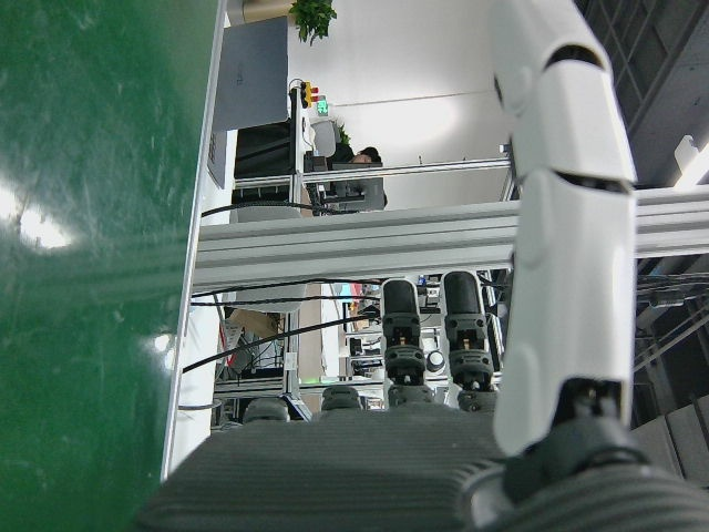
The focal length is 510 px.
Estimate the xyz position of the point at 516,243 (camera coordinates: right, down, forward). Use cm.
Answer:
(3.1, -0.5, 9.9)

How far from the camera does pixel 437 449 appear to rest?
0.106m

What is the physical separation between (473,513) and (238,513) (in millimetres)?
41

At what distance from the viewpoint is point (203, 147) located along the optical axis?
401 mm

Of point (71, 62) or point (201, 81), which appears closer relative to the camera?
point (71, 62)

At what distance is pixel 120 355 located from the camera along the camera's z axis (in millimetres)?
244

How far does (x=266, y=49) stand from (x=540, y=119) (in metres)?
1.245

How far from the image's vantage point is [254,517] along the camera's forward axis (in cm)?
9.3

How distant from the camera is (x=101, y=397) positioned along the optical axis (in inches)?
8.88

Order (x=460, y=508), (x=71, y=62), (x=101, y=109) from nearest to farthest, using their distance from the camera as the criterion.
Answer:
(x=460, y=508) → (x=71, y=62) → (x=101, y=109)

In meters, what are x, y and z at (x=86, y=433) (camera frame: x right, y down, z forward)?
(-0.112, 0.068, 0.213)

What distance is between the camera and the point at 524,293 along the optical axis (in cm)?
9.3

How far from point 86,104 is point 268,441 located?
191mm

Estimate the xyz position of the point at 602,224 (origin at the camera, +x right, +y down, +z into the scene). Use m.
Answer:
(0.042, -0.008, 0.088)

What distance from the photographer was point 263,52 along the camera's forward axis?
121.1 centimetres

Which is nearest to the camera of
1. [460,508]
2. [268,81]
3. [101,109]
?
[460,508]

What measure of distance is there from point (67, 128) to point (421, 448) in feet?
0.634

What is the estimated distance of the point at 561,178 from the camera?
92 mm

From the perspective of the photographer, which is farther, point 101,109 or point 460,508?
point 101,109

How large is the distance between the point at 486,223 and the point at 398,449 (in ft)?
1.351

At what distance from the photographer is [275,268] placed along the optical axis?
1.633 feet

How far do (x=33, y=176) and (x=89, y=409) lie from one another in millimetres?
98

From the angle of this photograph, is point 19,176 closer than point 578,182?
No
